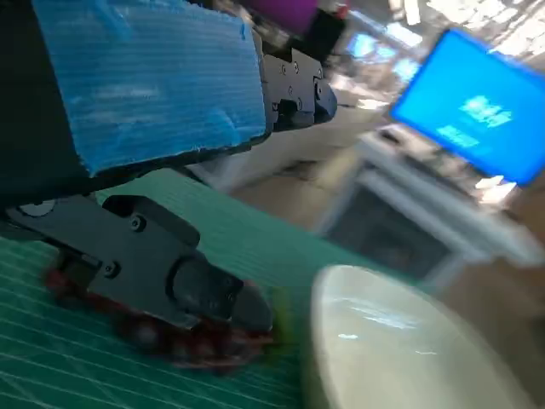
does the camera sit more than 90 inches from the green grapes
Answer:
I can't tell, because I don't see any green grapes.
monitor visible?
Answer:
yes
